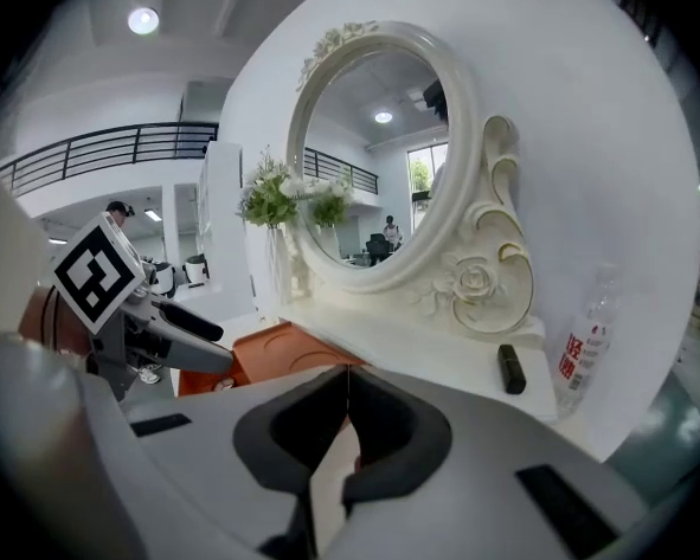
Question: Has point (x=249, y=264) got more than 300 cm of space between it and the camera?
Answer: no

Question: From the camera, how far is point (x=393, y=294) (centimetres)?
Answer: 33.9 cm

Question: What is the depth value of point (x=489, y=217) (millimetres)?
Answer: 195 mm

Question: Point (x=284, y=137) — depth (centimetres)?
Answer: 45.3 cm

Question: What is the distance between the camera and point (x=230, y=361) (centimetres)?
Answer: 15.7 cm

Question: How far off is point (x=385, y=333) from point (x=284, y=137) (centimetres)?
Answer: 61.9 cm

